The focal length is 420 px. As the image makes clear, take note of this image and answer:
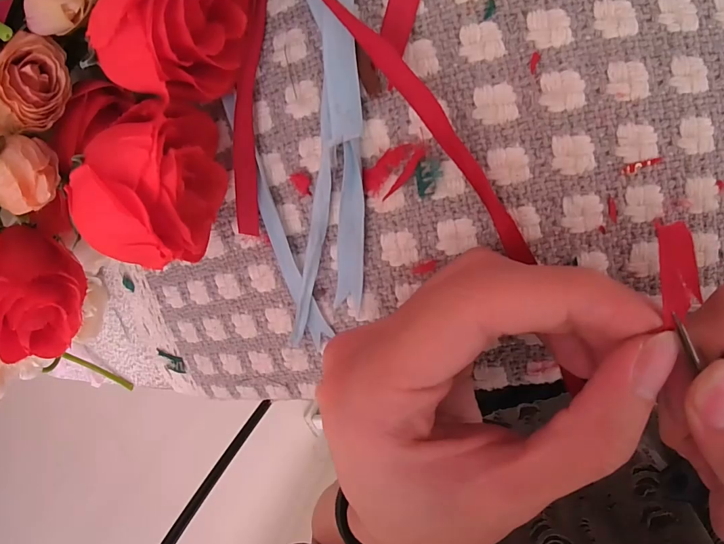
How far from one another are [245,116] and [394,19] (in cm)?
6.0

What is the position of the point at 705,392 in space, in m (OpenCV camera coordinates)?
(0.076, 0.030, 0.068)

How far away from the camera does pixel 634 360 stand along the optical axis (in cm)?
7.2

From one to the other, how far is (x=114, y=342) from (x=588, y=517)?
336 millimetres

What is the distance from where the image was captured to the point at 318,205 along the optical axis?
14.1 cm

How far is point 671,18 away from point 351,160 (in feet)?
0.361

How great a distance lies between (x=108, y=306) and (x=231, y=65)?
0.190m

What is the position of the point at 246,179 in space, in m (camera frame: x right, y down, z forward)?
(-0.043, -0.032, 0.145)

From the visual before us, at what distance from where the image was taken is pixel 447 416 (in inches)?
5.38

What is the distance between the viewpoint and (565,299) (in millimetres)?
77

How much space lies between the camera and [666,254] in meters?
0.067

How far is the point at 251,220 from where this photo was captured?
0.151 m

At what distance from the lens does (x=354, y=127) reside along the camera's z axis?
124 millimetres

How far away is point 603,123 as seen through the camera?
0.102 meters

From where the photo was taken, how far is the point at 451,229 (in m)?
0.133

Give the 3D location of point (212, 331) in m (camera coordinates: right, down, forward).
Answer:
(-0.075, 0.029, 0.197)
